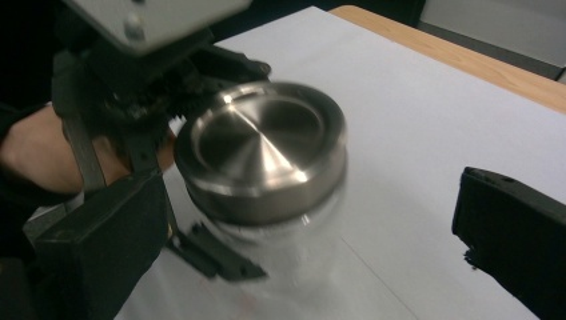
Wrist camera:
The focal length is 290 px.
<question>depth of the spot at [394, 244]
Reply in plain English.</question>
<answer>It's about 24.2cm away.</answer>
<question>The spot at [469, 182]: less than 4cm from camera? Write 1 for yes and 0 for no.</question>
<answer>0</answer>
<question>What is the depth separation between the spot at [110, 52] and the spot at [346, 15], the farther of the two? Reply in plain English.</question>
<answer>47.8cm more distance.</answer>
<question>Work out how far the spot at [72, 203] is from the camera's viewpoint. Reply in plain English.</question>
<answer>It's about 29.0cm away.</answer>
